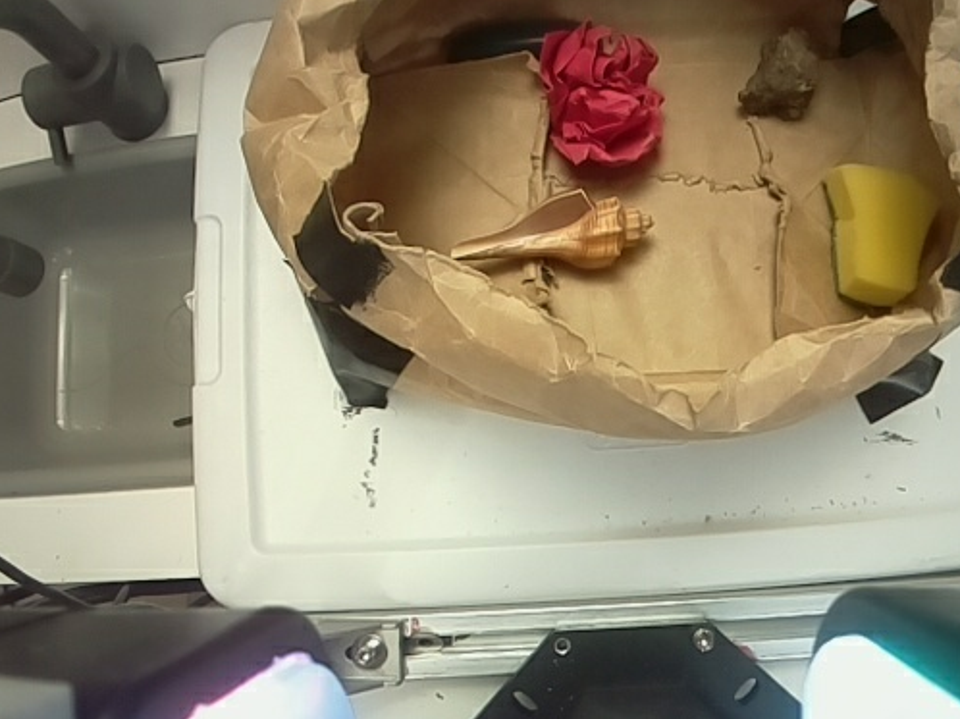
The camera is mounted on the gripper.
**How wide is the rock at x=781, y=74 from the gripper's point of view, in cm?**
around 2.7 cm

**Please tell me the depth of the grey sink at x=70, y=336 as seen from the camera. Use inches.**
around 13.7 in

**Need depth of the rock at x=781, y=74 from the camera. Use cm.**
around 27.2 cm

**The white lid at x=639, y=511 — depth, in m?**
around 0.278 m

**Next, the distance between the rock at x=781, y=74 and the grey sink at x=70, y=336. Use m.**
around 0.399 m

